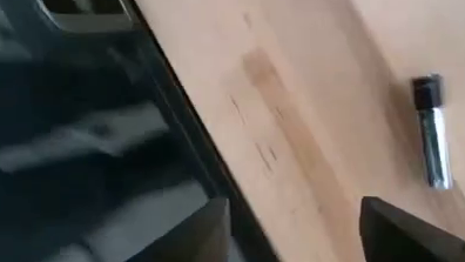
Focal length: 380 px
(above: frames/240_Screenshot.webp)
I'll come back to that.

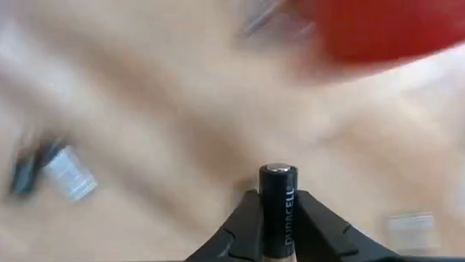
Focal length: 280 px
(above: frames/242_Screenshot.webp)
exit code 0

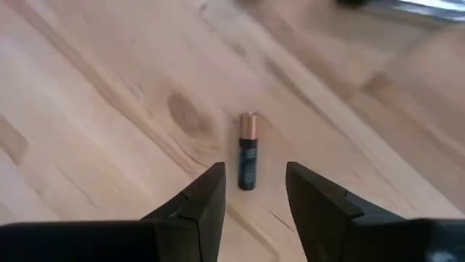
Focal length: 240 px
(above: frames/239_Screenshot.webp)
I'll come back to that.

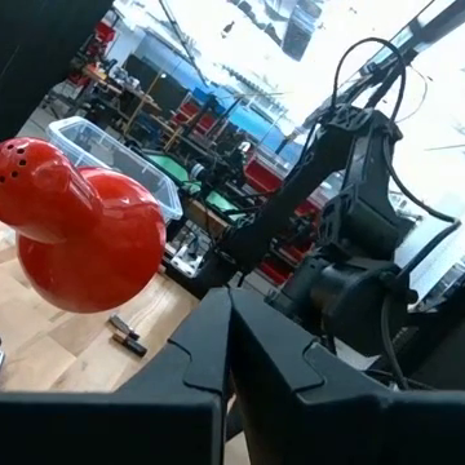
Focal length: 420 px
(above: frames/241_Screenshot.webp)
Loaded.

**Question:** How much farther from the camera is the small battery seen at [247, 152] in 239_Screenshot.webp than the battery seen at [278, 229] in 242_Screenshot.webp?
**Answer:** 36mm.

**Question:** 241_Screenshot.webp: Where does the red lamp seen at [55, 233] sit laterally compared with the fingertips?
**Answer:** Left 97mm.

